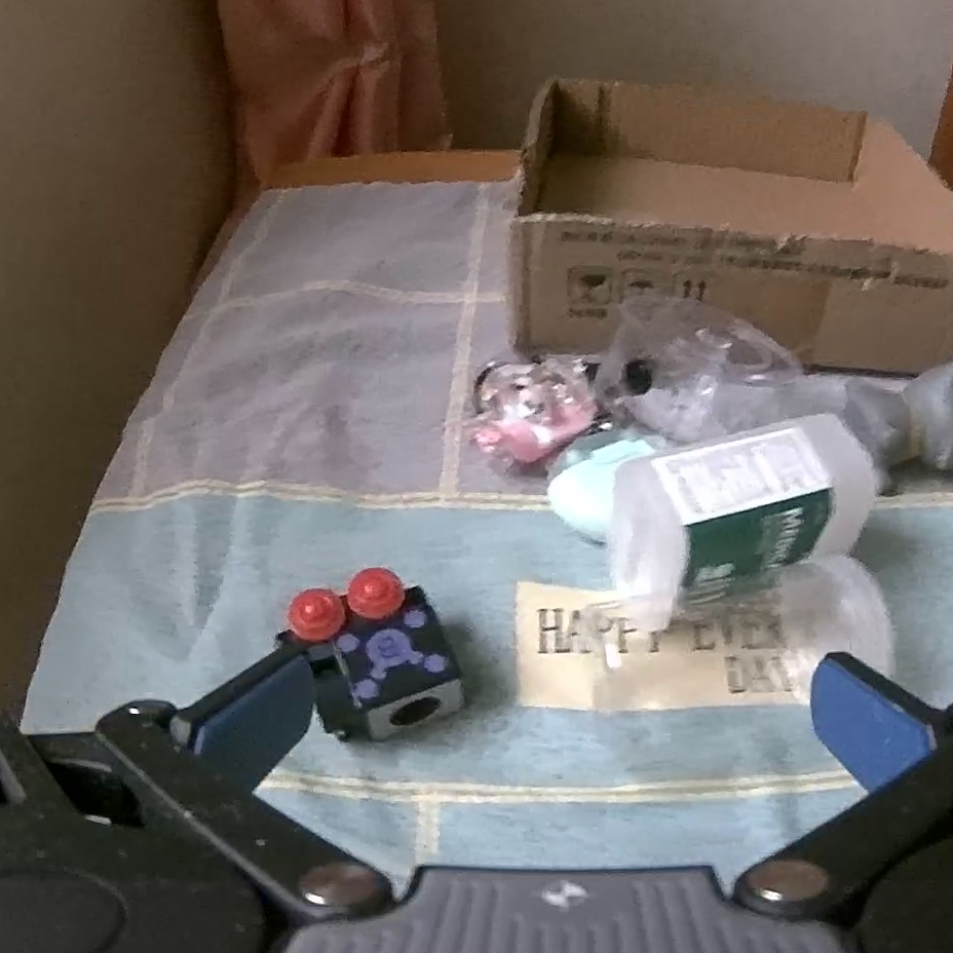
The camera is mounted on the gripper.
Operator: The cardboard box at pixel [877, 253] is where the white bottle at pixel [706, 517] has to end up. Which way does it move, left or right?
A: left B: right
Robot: B
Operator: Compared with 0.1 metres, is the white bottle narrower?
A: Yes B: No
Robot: A
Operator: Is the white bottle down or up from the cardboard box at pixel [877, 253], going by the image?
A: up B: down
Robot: B
